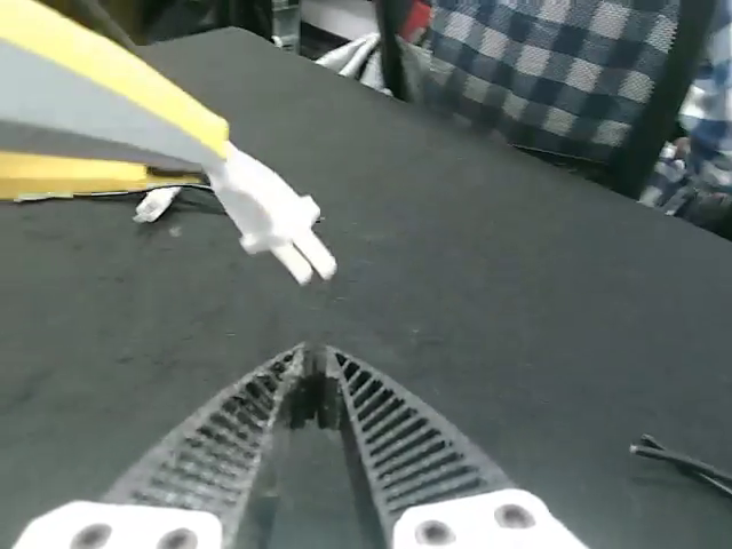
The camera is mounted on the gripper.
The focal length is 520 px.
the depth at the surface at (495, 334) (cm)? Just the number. 31
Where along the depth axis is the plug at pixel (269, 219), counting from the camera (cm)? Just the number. 12
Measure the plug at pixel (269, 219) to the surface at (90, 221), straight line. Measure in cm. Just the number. 29
